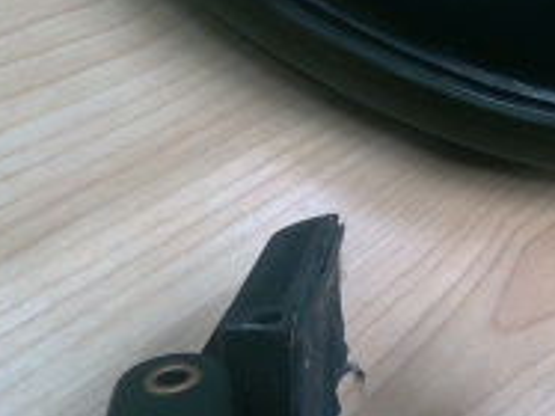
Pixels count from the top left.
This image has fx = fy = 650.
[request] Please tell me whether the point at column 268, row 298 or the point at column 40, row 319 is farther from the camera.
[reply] the point at column 40, row 319
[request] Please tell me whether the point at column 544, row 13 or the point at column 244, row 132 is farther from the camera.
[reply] the point at column 244, row 132
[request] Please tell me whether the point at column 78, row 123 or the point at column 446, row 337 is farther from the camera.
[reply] the point at column 78, row 123
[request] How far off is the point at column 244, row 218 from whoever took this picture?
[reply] 15.0 cm
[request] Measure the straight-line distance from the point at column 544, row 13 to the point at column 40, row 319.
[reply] 12.2 cm
